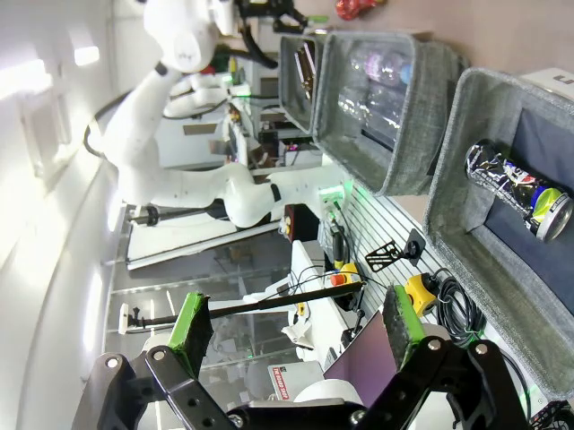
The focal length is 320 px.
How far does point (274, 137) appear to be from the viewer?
8.752ft

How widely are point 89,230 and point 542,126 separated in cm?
380.3

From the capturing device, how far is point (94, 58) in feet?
11.11

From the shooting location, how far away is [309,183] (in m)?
1.04

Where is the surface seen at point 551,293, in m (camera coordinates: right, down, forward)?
(0.294, 0.081, 0.272)

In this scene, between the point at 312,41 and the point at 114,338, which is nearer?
the point at 312,41

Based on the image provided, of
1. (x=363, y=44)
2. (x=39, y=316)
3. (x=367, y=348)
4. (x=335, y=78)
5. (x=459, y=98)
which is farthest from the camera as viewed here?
(x=39, y=316)

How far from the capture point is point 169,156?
15.096ft

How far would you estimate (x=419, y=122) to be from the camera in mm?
364

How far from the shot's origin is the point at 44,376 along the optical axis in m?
1.80

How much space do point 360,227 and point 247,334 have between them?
2.60 metres

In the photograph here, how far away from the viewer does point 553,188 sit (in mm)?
237

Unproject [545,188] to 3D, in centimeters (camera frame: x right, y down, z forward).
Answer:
(25.2, -3.2, 24.6)

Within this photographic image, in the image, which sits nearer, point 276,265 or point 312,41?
point 312,41

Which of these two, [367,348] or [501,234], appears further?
[367,348]

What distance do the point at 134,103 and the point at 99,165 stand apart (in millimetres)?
3625

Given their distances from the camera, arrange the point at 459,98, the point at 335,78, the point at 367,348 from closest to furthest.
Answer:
1. the point at 459,98
2. the point at 335,78
3. the point at 367,348

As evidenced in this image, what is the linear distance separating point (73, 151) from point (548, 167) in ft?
12.39

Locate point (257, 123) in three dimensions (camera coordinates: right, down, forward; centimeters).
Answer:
(-25.1, -84.0, 270.9)

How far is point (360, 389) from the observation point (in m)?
0.85

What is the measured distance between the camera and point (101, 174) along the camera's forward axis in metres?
3.68

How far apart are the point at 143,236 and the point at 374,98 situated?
3.33 metres

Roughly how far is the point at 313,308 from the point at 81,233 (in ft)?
9.37
